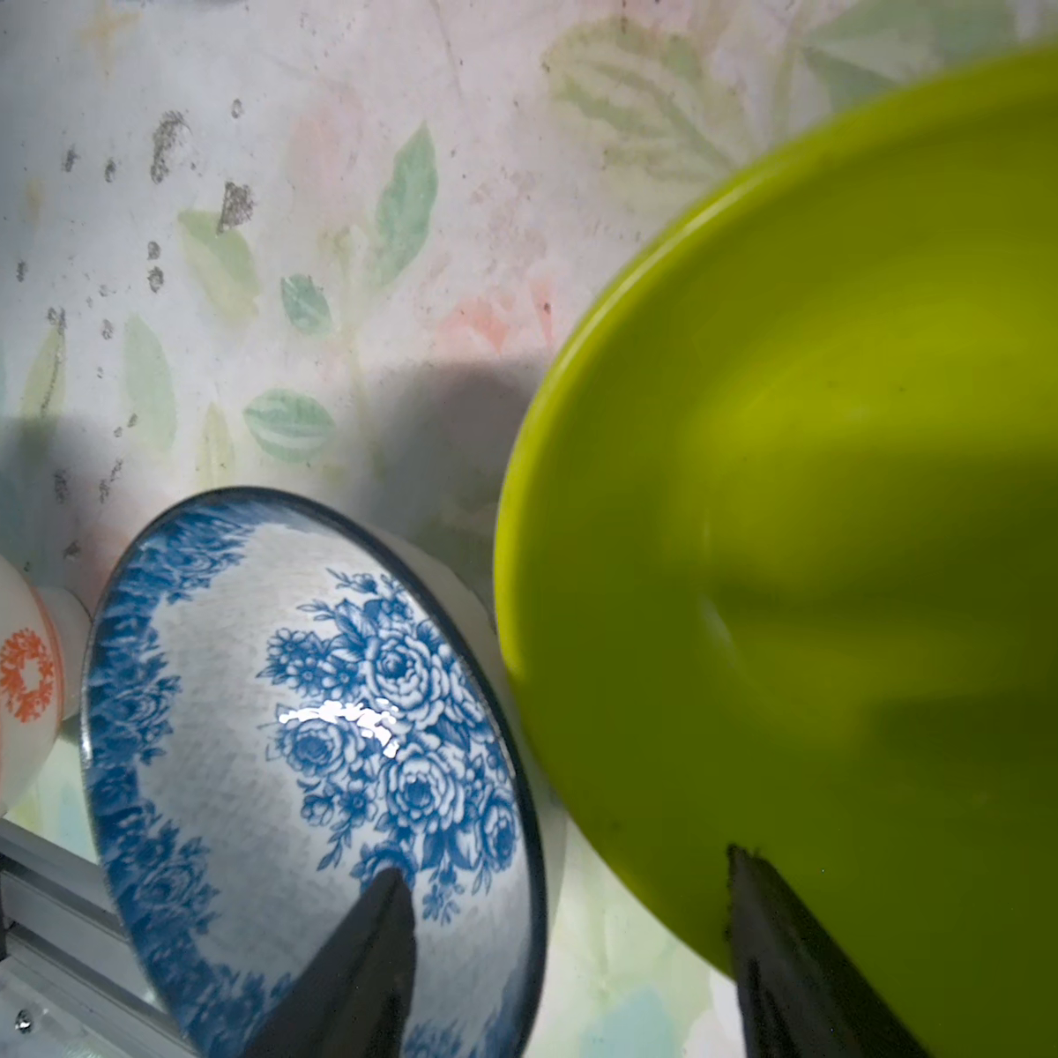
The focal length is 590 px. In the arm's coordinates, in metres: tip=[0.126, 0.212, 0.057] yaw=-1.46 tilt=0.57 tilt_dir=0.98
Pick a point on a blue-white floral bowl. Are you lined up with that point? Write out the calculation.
Blue-white floral bowl: at (299, 747)
Going straight down, the gripper lands at: (560, 887)
Offset right in the image ~ -0.091 m
Offset up in the image ~ -0.008 m (measured parallel to the ground, though from here the point appears above the landing spot)
Image right, in the arm's axes = (cos(yaw), sin(yaw)) = (cos(-1.46), sin(-1.46)) = (0.111, -0.994)
Image up, in the arm's axes = (-sin(yaw), cos(yaw)) = (0.994, 0.111)
Move = offset right * image right + offset up * image up = -0.091 * (0.111, -0.994) + (-0.008) * (0.994, 0.111) = (-0.018, 0.090) m
Goal = tip + move = (0.126, 0.212) + (-0.018, 0.090) = (0.108, 0.302) m
Length of the move = sqrt((-0.018)**2 + 0.090**2) = 0.092 m
Lined up (within 0.02 m)? 0.092 >= 0.02, so no
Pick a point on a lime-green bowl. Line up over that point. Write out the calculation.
Lime-green bowl: at (946, 538)
Going straight down, the gripper lands at: (560, 887)
Offset right in the image ~ 0.054 m
Offset up in the image ~ 0.051 m
Image right, in the arm's axes = (cos(yaw), sin(yaw)) = (cos(-1.46), sin(-1.46)) = (0.111, -0.994)
Image up, in the arm's axes = (-sin(yaw), cos(yaw)) = (0.994, 0.111)
Move = offset right * image right + offset up * image up = 0.054 * (0.111, -0.994) + 0.051 * (0.994, 0.111) = (0.057, -0.048) m
Goal = tip + move = (0.126, 0.212) + (0.057, -0.048) = (0.183, 0.164) m
Length of the move = sqrt(0.057**2 + (-0.048)**2) = 0.075 m
Already lined up (within 0.02 m)? 0.075 >= 0.02, so no
